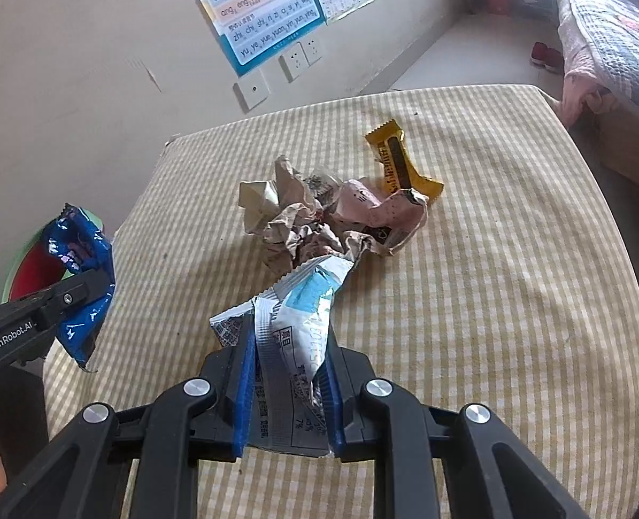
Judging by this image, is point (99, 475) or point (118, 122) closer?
point (99, 475)

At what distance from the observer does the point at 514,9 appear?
1.455 metres

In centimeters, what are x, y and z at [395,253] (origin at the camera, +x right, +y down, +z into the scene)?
(5.8, -0.5, 24.5)

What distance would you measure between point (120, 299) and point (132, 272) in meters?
0.035

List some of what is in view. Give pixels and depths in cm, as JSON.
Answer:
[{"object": "bin", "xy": [25, 270], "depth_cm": 39.3}, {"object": "yellow wrapper", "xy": [400, 163], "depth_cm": 24.6}, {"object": "pink wrapper", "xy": [384, 211], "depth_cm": 22.7}]

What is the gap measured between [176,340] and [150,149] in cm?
54.5

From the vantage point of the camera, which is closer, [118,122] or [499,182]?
[499,182]

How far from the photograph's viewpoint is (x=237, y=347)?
9.3cm

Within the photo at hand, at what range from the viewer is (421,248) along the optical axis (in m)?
0.241

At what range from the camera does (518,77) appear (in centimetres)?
107.6

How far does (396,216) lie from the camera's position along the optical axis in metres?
0.230

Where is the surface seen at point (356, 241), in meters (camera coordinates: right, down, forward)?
(0.025, -0.012, 0.216)

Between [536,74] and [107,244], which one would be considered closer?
[107,244]

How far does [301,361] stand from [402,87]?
4.519 feet

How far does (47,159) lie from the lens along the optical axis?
448 mm

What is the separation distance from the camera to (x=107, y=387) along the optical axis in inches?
9.38

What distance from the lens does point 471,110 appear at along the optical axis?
31.8 centimetres

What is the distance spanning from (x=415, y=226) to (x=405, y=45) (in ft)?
4.618
